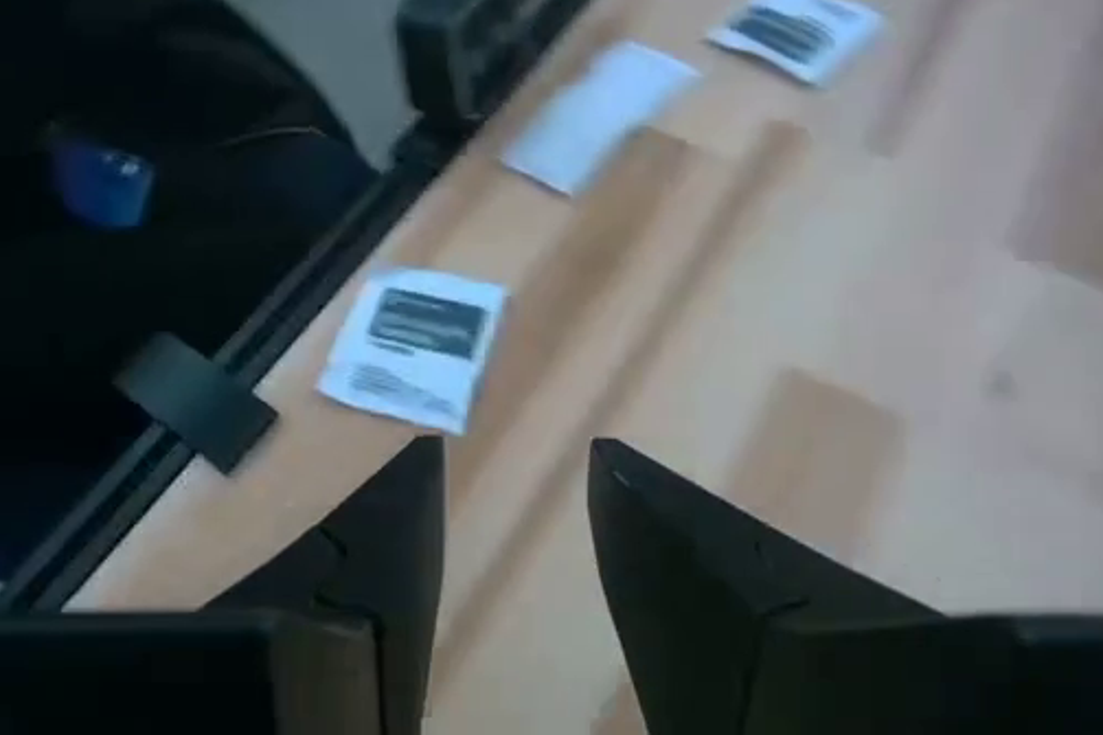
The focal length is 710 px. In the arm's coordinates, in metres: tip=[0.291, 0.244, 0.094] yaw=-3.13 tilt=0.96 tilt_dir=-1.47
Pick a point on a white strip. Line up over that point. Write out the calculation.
White strip: pixel (601, 112)
Spot straight below the gripper: (544, 621)
Gap right in the picture ≈ 0.037 m
Gap up in the picture ≈ 0.194 m
Picture right, in the arm's axes = (cos(yaw), sin(yaw)) = (cos(-3.13), sin(-3.13)) = (-1.000, -0.012)
Picture up, in the arm's axes = (-sin(yaw), cos(yaw)) = (0.012, -1.000)
Move = gap right · picture right + gap up · picture up = 0.037 · (-1.000, -0.012) + 0.194 · (0.012, -1.000) = (-0.035, -0.194) m
Goal = tip + move = (0.291, 0.244) + (-0.035, -0.194) = (0.256, 0.050) m
Distance to move = √((-0.035)² + (-0.194)²) = 0.197 m
Lined up to begin with (within 0.02 m)? 0.197 ≥ 0.02, so no
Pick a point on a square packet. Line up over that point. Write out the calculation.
Square packet: pixel (415, 349)
Spot straight below the gripper: (544, 621)
Gap right in the picture ≈ -0.037 m
Gap up in the picture ≈ 0.087 m
Picture right, in the arm's axes = (cos(yaw), sin(yaw)) = (cos(-3.13), sin(-3.13)) = (-1.000, -0.012)
Picture up, in the arm's axes = (-sin(yaw), cos(yaw)) = (0.012, -1.000)
Move = gap right · picture right + gap up · picture up = -0.037 · (-1.000, -0.012) + 0.087 · (0.012, -1.000) = (0.038, -0.087) m
Goal = tip + move = (0.291, 0.244) + (0.038, -0.087) = (0.329, 0.157) m
Distance to move = √(0.038² + (-0.087)²) = 0.095 m
Lined up to begin with (within 0.02 m)? 0.095 ≥ 0.02, so no
